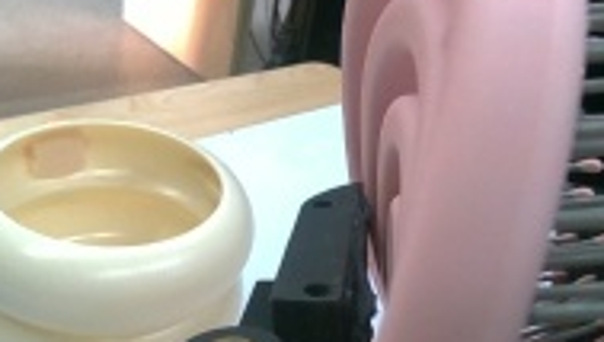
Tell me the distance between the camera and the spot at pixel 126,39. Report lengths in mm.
2188

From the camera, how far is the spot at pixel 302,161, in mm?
484

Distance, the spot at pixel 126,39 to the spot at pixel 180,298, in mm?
2053

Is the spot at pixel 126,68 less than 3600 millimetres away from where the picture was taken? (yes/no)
yes

